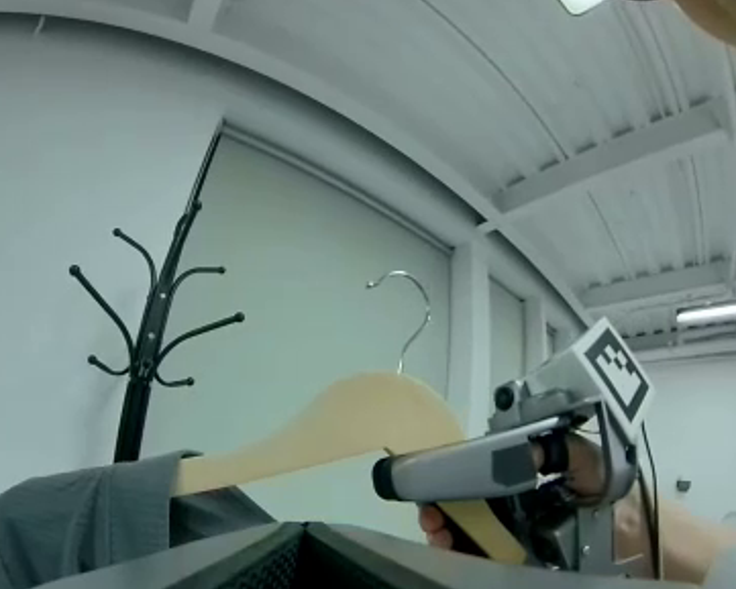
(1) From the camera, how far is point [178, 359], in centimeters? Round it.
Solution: Maybe 90 centimeters.
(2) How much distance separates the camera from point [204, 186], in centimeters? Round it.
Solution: Its depth is about 119 centimeters.
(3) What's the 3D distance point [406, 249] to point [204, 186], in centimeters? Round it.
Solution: Somewhere around 113 centimeters.
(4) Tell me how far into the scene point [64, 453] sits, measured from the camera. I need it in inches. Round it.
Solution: Looks like 19 inches.
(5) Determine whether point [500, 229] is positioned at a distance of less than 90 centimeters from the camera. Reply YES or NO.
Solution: NO
